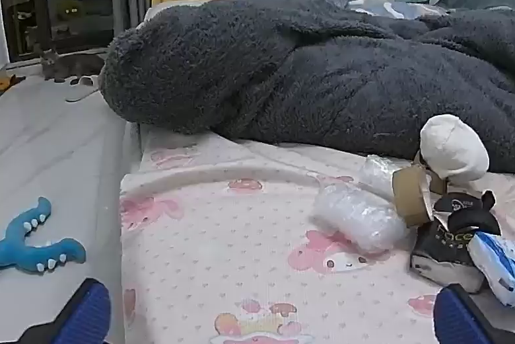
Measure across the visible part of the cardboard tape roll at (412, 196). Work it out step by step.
Real size ≈ 4.5 cm
Edges: (410, 165), (413, 227)
Size in pixels = sqrt((413 - 410)^2 + (227 - 165)^2) = 62 px
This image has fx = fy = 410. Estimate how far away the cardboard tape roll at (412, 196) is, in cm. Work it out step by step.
Depth = focal length * real size / size in pixels = 410 * 4.5 / 62 = 29.8 cm
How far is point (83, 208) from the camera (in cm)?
102.0
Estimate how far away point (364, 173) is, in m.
0.342
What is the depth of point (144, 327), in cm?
24.6
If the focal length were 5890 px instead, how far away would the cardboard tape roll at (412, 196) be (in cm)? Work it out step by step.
Depth = focal length * real size / size in pixels = 5890 * 4.5 / 62 = 427.5 cm
